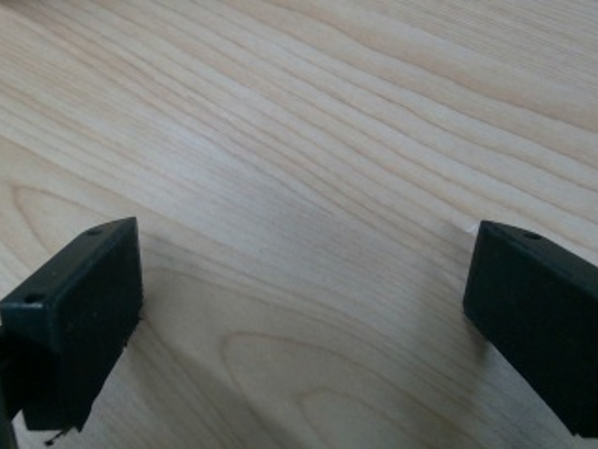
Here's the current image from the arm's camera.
Q1. Say the depth of the point at <453, 88>.
A1. I'd estimate 140mm.

Q2. So how far away from us is the point at <92, 253> in this picture?
A2. 71mm from the camera.

Q3. If you stretched a string from the point at <453, 88> straight to the point at <135, 128>, how long would it be?
A3. Approximately 105mm.

